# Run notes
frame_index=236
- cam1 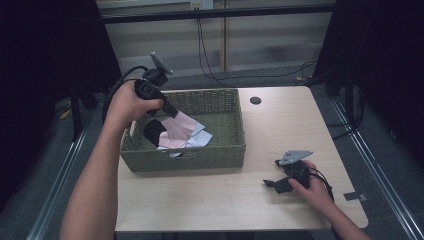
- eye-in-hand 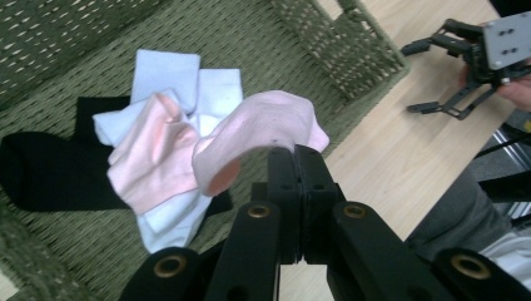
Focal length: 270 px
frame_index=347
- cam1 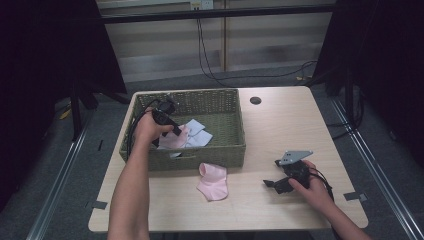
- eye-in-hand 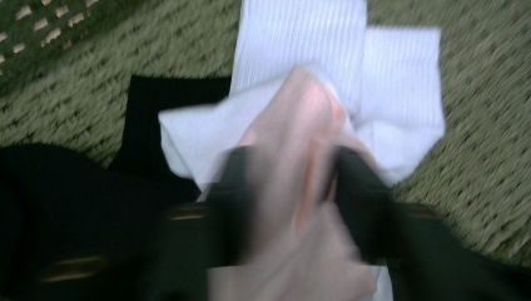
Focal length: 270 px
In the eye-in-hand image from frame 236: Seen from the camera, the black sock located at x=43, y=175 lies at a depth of 26.7 cm.
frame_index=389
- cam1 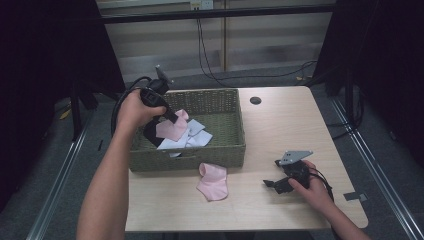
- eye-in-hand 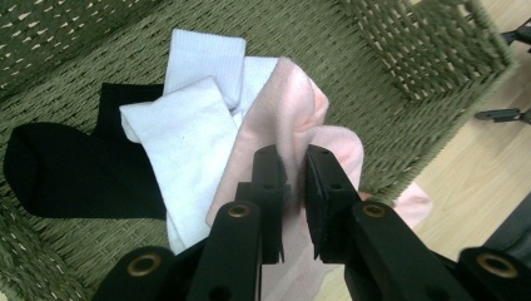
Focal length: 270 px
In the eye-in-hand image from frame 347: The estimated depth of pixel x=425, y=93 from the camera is 15.9 cm.
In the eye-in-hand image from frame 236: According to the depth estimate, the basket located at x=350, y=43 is 29.5 cm from the camera.
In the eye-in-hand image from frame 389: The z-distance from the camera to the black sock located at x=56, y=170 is 22.4 cm.
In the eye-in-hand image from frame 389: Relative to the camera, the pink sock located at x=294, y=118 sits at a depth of 9.3 cm.
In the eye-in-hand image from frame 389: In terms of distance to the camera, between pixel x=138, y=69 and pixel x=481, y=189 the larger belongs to pixel x=481, y=189.
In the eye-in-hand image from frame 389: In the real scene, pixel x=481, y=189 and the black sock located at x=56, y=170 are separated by 46.1 cm, point to point.
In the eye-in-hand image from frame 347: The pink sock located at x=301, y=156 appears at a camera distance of 9.6 cm.
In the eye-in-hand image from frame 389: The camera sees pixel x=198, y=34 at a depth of 25.4 cm.
